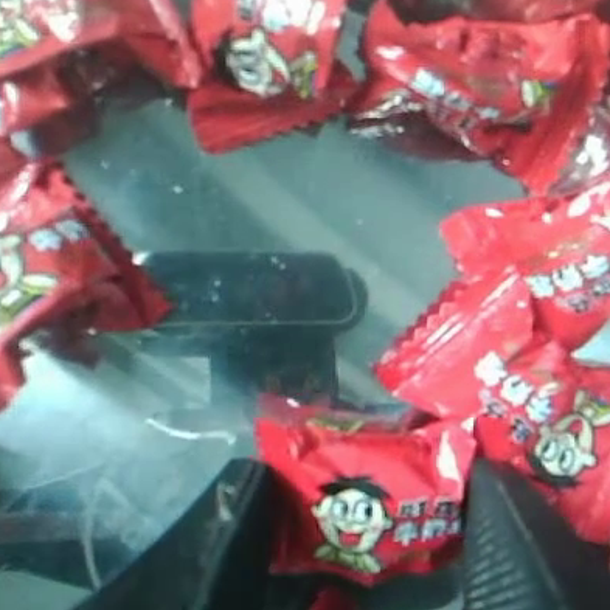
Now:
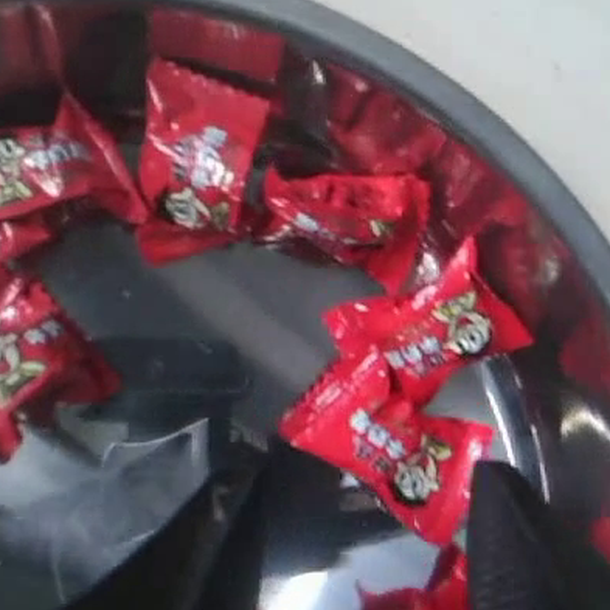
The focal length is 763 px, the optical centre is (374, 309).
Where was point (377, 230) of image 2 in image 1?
[531, 96]
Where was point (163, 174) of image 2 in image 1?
[225, 12]
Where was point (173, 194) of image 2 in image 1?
[237, 43]
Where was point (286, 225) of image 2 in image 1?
[397, 90]
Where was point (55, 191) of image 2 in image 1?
[69, 33]
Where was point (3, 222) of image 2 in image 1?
[5, 82]
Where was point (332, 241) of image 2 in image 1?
[463, 113]
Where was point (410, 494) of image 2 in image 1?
[556, 469]
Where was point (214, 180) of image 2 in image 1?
[296, 17]
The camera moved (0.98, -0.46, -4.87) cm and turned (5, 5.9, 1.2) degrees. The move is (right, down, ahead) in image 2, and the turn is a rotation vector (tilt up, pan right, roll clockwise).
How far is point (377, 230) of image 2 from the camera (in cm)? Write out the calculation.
Same point in image 1: (531, 96)
Lens distortion: small
Corrected for the turn = (531, 96) rotated by (-5, -5.9, -1.2) degrees = (445, 167)
Shift in x = 445 - 377 = 68 px
Pixels from centre = 445 - 374 = 71 px
Depth = (focal length * move right - pixels from centre * move ahead) / shift = (763 * 0.98 - 71 * (-4.87)) / 68 = (747.74 - (-345.77)) / 68 = 1093.51 / 68 = 16.1 cm
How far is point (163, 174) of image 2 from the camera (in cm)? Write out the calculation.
Same point in image 1: (225, 12)
Lens distortion: small
Corrected for the turn = (225, 12) rotated by (-5, -5.9, -1.2) degrees = (142, 84)
Shift in y = 84 - 174 = -90 px
Pixels from centre = 84 - 309 = -225 px
Depth = (focal length * move down - pixels from centre * move ahead) / shift = (763 * (-0.46) - (-225) * (-4.87)) / (-90) = (-350.98 - 1095.75) / (-90) = -1446.73 / (-90) = 16.1 cm
